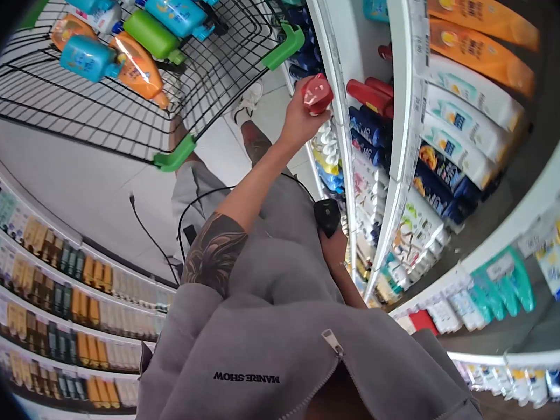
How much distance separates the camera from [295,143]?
36.1 centimetres

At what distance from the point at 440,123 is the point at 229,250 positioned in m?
0.441

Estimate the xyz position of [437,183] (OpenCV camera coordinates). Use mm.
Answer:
(364, -63, 402)

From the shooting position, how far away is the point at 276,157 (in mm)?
352

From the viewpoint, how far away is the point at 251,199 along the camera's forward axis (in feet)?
1.083

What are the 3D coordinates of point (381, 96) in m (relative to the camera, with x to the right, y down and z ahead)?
(0.324, -0.372, 0.575)

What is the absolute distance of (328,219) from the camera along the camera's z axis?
51.2 cm

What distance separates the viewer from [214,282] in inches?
10.18

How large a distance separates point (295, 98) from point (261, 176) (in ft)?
0.527

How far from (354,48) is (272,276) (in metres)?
0.686

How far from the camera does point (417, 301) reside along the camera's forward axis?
2.445 feet

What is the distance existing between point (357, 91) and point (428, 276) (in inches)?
41.56

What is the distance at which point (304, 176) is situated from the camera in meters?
1.550

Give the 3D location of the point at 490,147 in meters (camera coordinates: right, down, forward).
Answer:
(0.343, -0.106, 0.214)

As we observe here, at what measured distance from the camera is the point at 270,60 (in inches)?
11.44

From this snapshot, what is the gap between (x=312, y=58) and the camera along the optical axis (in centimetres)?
69.0

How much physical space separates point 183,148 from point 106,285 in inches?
61.95

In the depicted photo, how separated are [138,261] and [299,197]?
1.788 m
